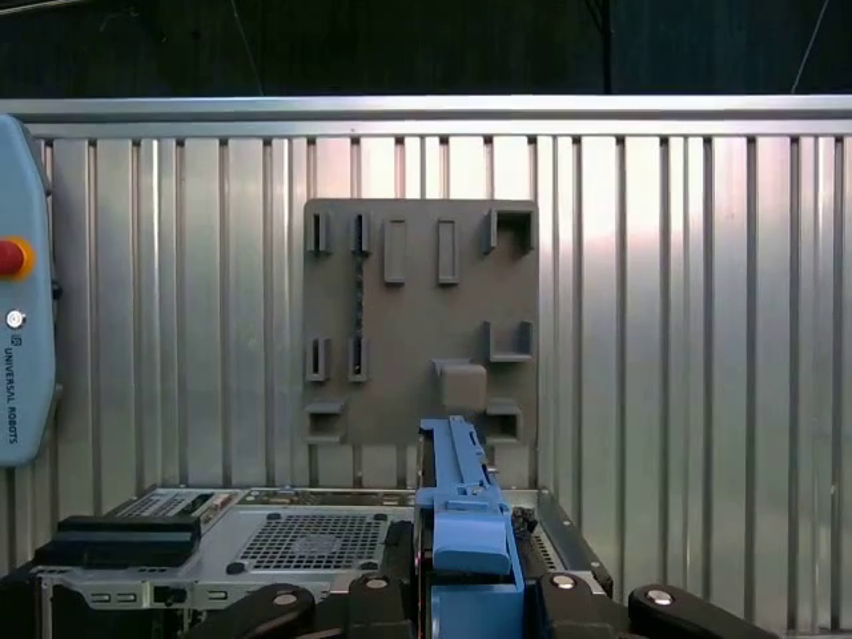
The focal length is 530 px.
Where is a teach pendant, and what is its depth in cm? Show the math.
Location: (20, 346)
Edge pixels: (27, 135), (27, 463)
Size in pixels = 463 − 135 = 328 px
Real size ≈ 27.5 cm
Depth = focal length × real size / size in pixels = 530 × 27.5 / 328 = 44.4 cm
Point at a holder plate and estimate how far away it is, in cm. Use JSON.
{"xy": [420, 266], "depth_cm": 46.0}
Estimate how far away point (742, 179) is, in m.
0.471
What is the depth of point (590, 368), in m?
0.474
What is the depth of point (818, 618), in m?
0.478
